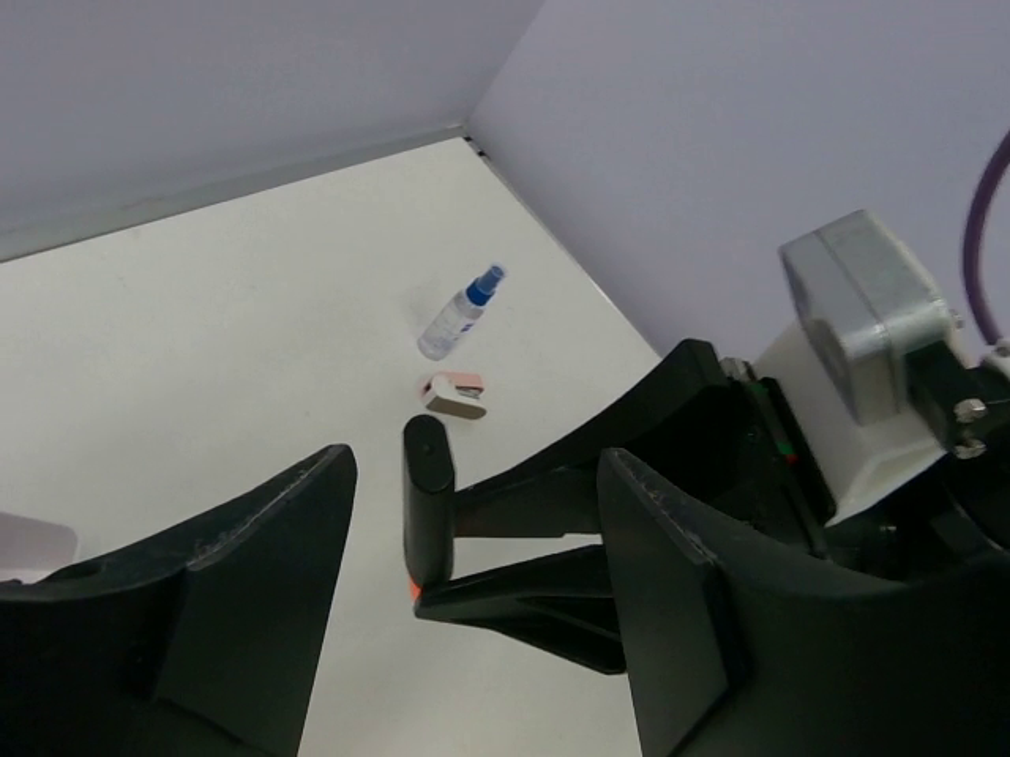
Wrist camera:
Question: Width of the highlighter at (426, 502) greater than 30 mm?
Answer: no

Question: For the log: distance between the stapler at (455, 395) and the highlighter at (426, 502)? I need it in millimetres. Just the number.
Answer: 425

Question: So which is further, the stapler at (455, 395) or the highlighter at (426, 502)?
Answer: stapler

